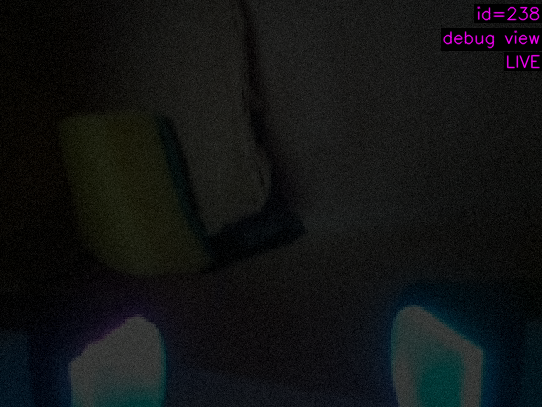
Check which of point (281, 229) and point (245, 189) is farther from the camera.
Point (281, 229).
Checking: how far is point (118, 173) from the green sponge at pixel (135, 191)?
0.3 inches.
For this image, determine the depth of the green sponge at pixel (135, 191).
4.2 inches.
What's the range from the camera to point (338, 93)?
4.3 inches.
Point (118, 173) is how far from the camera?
4.1 inches.
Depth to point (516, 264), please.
4.2 inches.
